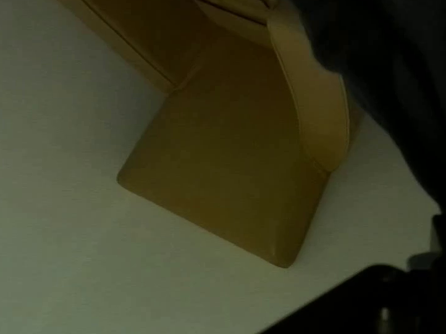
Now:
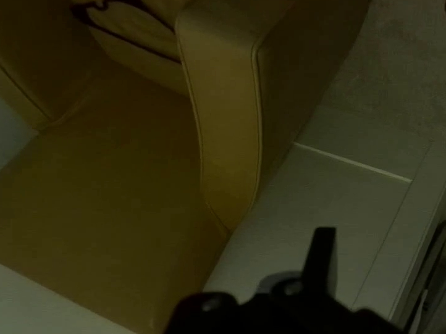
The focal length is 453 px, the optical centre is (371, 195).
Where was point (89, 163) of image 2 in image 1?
[209, 121]
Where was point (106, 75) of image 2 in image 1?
[212, 39]
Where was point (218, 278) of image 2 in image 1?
[321, 218]
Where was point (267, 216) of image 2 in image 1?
[360, 155]
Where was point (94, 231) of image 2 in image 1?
[221, 179]
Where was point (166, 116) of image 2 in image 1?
[265, 73]
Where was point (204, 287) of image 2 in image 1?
[311, 221]
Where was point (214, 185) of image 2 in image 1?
[311, 139]
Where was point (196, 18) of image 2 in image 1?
[282, 18]
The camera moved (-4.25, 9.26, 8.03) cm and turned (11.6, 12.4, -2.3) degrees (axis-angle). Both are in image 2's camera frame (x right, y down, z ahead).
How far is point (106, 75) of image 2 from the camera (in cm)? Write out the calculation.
Match in image 1: (212, 39)
Lens distortion: small
With the camera's turn undone = (212, 39) rotated by (-11.6, -12.4, 2.3) degrees = (108, 117)
Parallax in y = 117 - 75 = 42 px
Pixels from centre = 117 - 195 = -78 px
Depth = (focal length * move down - pixels from centre * move ahead) / parallax = (453 * 9.26 - (-78) * 8.03) / 42 = (4194.78 - (-626.34)) / 42 = 4821.12 / 42 = 114.8 cm
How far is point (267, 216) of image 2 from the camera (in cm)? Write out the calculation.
Match in image 1: (360, 155)
Lens distortion: small
With the camera's turn undone = (360, 155) rotated by (-11.6, -12.4, 2.3) degrees = (259, 245)
Parallax in y = 245 - 216 = 29 px
Pixels from centre = 245 - 195 = 50 px
Depth = (focal length * move down - pixels from centre * move ahead) / parallax = (453 * 9.26 - 50 * 8.03) / 29 = (4194.78 - 401.5) / 29 = 3793.28 / 29 = 130.8 cm
